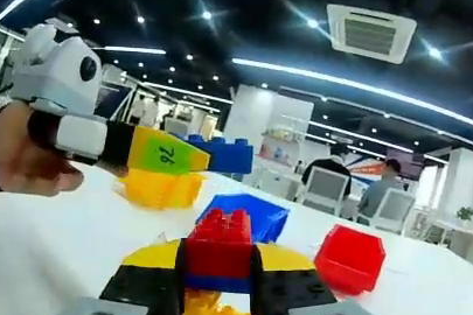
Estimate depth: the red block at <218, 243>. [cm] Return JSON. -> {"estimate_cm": 11.1}
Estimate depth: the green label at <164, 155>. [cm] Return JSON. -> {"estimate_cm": 14.3}
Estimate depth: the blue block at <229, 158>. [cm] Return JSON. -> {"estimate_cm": 15.9}
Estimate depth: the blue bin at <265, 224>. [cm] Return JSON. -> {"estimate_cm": 36.8}
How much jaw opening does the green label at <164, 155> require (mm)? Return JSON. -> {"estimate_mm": 19}
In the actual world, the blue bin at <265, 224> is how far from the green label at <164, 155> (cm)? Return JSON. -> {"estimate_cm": 28.4}
